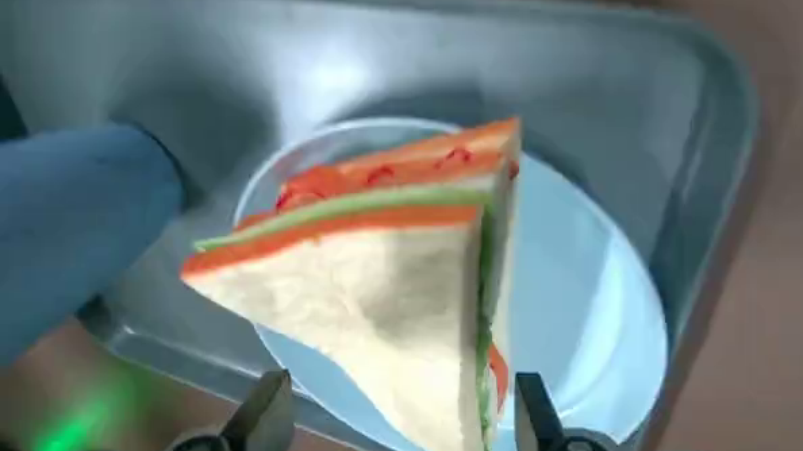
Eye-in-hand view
In this picture, how far from the camera is the triangular sandwich at column 379, row 284?
A) 32.0 centimeters B) 69.0 centimeters C) 14.8 centimeters
-> C) 14.8 centimeters
Please state the horizontal and vertical adjustment that aligns the gripper's axis with the triangular sandwich at column 379, row 284.
A) left 0.7 centimeters and up 3.3 centimeters B) left 0.7 centimeters and down 3.3 centimeters
-> A) left 0.7 centimeters and up 3.3 centimeters
